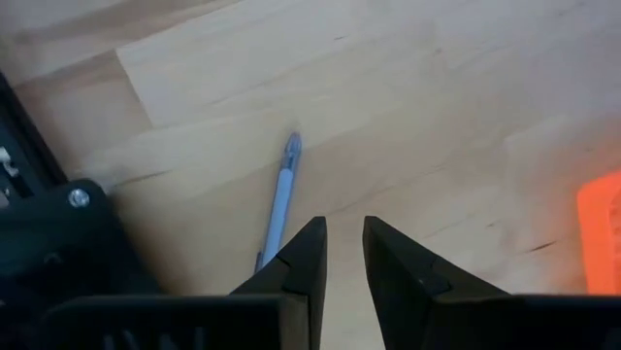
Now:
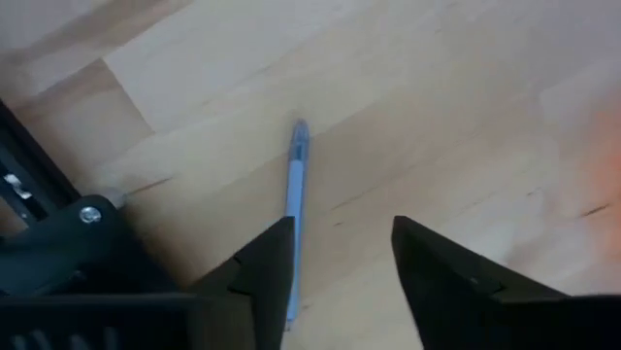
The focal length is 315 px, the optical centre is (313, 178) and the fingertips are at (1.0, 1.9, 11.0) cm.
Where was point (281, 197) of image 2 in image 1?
[268, 202]
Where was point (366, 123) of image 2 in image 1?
[352, 144]
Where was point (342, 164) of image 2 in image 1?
[327, 178]
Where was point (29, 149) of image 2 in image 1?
[24, 126]
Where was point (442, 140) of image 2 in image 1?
[417, 167]
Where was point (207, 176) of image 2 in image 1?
[199, 175]
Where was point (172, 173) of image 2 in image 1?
[166, 167]
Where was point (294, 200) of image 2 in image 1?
[280, 207]
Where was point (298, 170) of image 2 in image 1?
[287, 179]
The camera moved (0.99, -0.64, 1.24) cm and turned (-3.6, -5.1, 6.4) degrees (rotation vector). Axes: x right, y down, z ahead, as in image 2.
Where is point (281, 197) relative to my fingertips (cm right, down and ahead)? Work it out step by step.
Match in image 1: (268, 202)
Lens distortion: small
Corrected for the turn = (268, 202) rotated by (3.6, 5.1, -6.4) degrees = (298, 185)
Shift in x = 298 − 281 = 17 px
Pixels from centre = 298 − 313 = -15 px
Depth = (focal length × move right − pixels from centre × move ahead) ÷ shift = (315 × 0.99 − (-15) × 1.24) ÷ 17 = (311.85 − (-18.6)) ÷ 17 = 330.45 ÷ 17 = 19.4 cm
Right of the camera = (x − centre x) × depth ÷ focal length = (281 − 313) × 19.4 ÷ 315 = -2.0 cm
Down from the camera = (y − centre y) × depth ÷ focal length = (197 − 178) × 19.4 ÷ 315 = 1.2 cm
Offset = (right, down, depth) − fingertips = (-2.0, 1.2, 19.4) − (1.0, 1.9, 11.0) = (-3.0, -0.7, 8.4) cm
If I closed now, would that point be between the fingertips? no
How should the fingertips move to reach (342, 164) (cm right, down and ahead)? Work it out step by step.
Match in image 1: (327, 178)
Lens distortion: small, but the point shifts too little to triangulate reliably
Depth by eye ≈ 19.8 cm
Right of the camera = (x − centre x) × depth ÷ focal length = (342 − 313) × 19.8 ÷ 315 = 1.8 cm
Down from the camera = (y − centre y) × depth ÷ focal length = (164 − 178) × 19.8 ÷ 315 = -0.9 cm
Offset = (right, down, depth) − fingertips = (1.8, -0.9, 19.8) − (1.0, 1.9, 11.0) = (0.8, -2.8, 8.8) cm
If I closed now, would that point be between the fingertips? no
